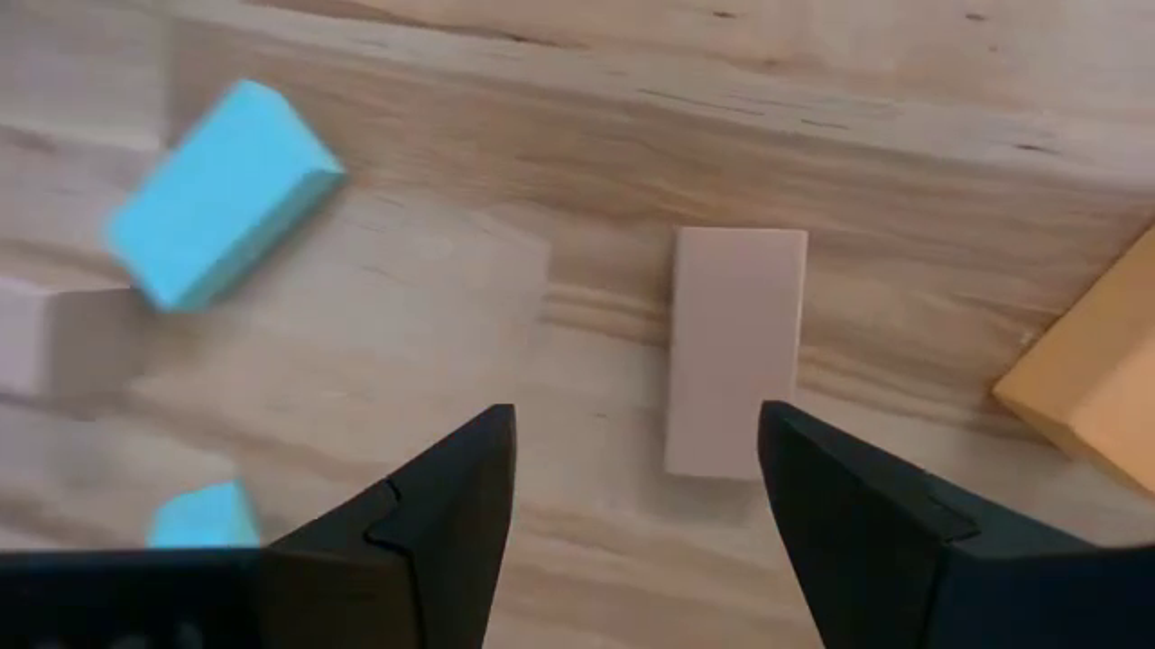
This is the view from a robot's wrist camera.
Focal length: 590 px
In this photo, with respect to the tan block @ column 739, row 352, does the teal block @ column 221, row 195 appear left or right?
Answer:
left
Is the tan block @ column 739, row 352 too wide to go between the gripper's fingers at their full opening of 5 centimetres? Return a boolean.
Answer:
False
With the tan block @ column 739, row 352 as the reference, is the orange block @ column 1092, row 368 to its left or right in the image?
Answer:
right
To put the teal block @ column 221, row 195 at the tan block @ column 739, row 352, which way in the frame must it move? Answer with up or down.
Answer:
down
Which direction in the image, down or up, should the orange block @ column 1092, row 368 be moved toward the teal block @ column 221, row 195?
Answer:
up
